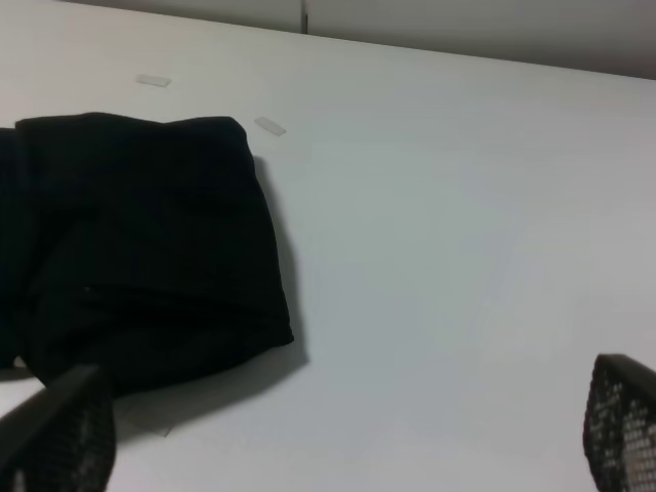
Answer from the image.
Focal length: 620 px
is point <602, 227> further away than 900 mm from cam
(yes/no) no
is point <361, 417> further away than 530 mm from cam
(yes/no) no
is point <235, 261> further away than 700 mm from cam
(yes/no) no
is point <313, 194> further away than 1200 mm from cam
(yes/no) no
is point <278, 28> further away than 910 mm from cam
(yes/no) no
